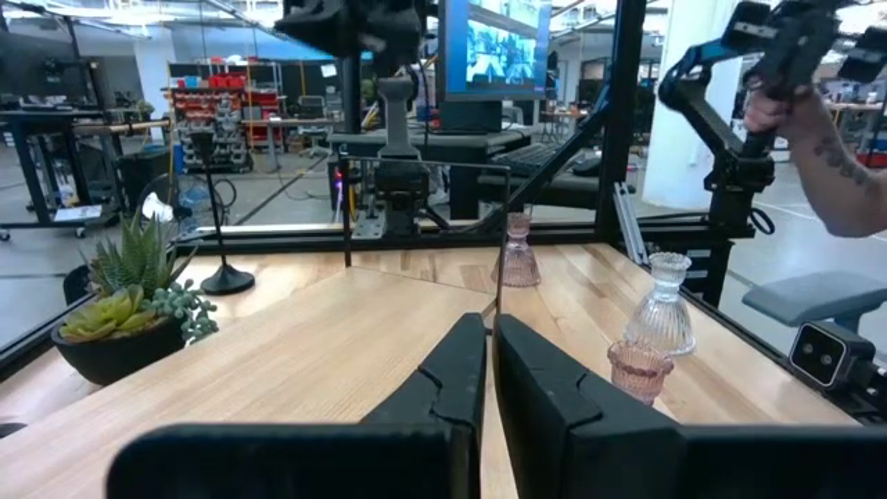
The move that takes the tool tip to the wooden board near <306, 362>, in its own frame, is 13 cm to the left, 16 cm down and 22 cm forward.
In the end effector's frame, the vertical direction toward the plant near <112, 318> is down.
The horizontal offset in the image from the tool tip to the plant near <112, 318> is 30 cm to the left.
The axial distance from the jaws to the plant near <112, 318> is 25 cm.
